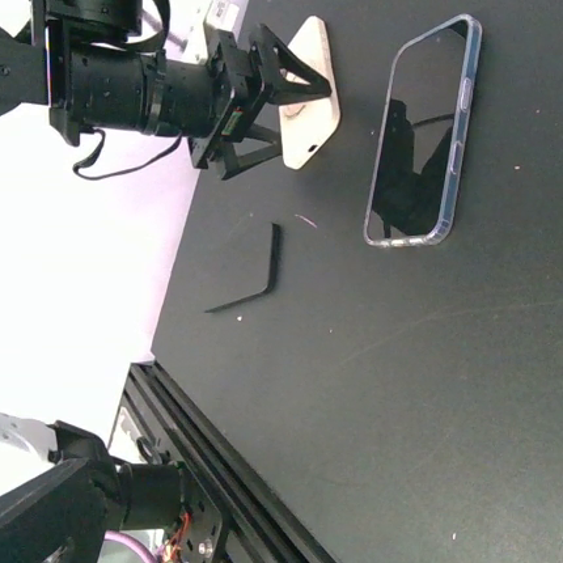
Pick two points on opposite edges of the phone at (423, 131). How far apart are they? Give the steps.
Actual size ≈ 15.7 cm
Endpoints: (404, 245), (442, 23)
Size in the image = sqrt((442 - 404)^2 + (245 - 23)^2) = 225 px
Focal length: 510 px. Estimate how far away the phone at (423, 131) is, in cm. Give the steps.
Distance from the camera = focal length * actual size / size in the image = 510 * 15.7 / 225 = 35.6 cm
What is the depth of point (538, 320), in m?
0.25
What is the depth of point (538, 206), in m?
0.27
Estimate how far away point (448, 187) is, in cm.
30.9
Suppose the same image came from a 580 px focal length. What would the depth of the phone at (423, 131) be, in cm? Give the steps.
Distance from the camera = focal length * actual size / size in the image = 580 * 15.7 / 225 = 40.5 cm
